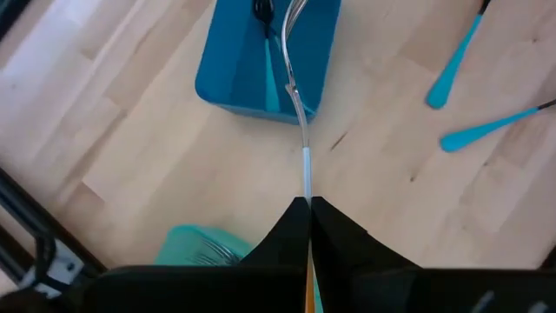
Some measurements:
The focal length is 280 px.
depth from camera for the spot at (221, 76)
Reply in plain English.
Roughly 31.8 cm from the viewpoint.
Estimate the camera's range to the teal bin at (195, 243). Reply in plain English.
Approximately 32.7 cm.
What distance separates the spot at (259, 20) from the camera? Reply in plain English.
Approximately 34.2 cm.
